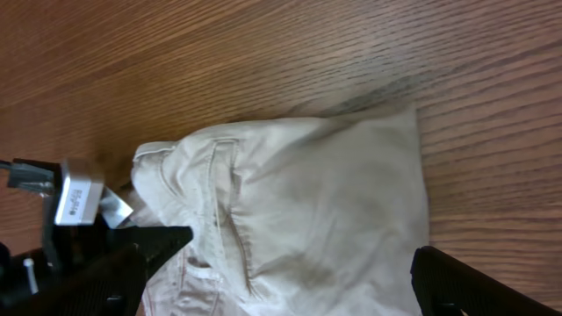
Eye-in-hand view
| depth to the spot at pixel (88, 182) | 8.2 inches |
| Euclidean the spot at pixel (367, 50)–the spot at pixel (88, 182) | 9.5 inches |
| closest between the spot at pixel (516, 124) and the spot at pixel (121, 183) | The spot at pixel (516, 124) |
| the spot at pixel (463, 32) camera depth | 8.4 inches |
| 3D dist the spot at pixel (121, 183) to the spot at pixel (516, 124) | 15.5 inches |
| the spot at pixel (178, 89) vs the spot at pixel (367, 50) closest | The spot at pixel (367, 50) |
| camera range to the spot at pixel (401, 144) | 9.3 inches |
